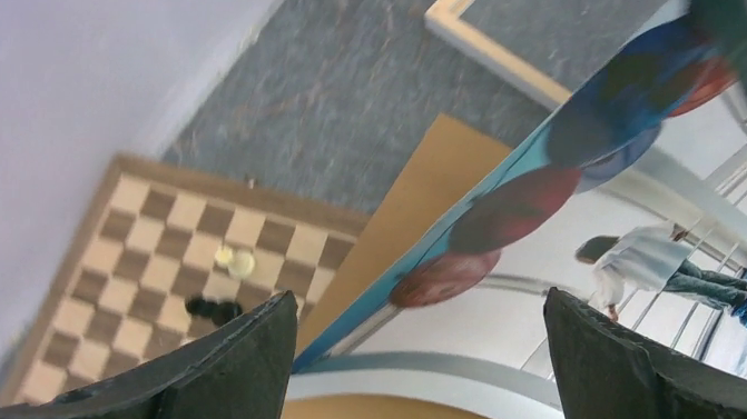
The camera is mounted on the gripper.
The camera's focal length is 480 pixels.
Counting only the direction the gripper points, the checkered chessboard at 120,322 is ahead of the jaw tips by 135 millimetres.
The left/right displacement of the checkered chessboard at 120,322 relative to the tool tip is 268 millimetres to the left.
